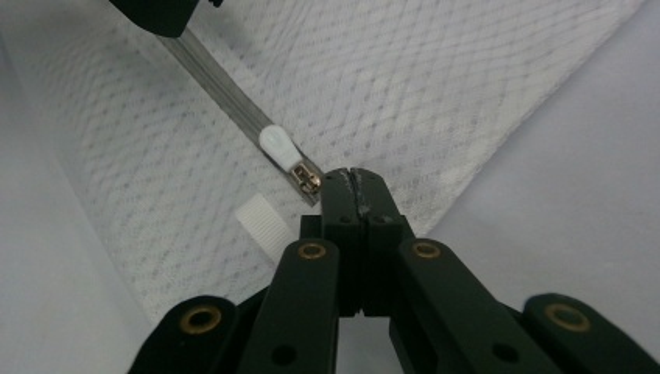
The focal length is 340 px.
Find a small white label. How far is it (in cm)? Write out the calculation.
Position in the image: (259, 218)
Edges: (253, 239), (280, 216)
Size in pixels = sqrt((280 - 253)**2 + (239 - 216)**2) = 35 px
Physical size ~ 1.1 cm
Distance from the camera = focal length * physical size / size in pixels = 340 * 1.1 / 35 = 10.7 cm
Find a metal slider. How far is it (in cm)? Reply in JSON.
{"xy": [307, 178], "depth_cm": 11.2}
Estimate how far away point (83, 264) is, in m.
0.138
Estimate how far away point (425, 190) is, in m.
0.116
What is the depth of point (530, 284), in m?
0.100
